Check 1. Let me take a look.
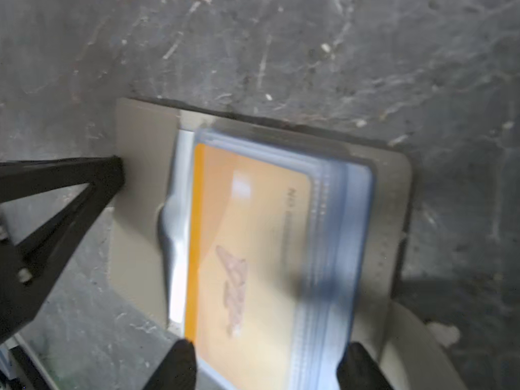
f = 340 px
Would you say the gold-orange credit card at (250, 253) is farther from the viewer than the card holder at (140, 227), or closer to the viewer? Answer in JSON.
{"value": "closer"}
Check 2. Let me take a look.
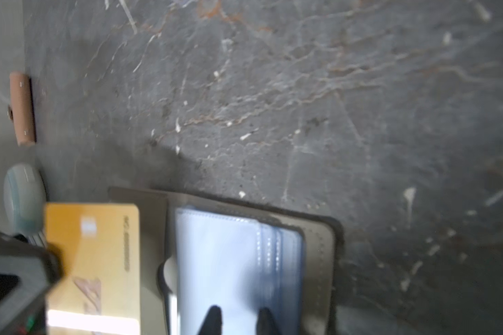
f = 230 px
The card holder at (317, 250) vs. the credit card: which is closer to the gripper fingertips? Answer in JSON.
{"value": "card holder"}
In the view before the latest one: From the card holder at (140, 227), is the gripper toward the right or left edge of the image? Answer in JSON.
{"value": "right"}
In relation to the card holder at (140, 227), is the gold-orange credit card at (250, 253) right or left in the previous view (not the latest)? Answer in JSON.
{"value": "right"}
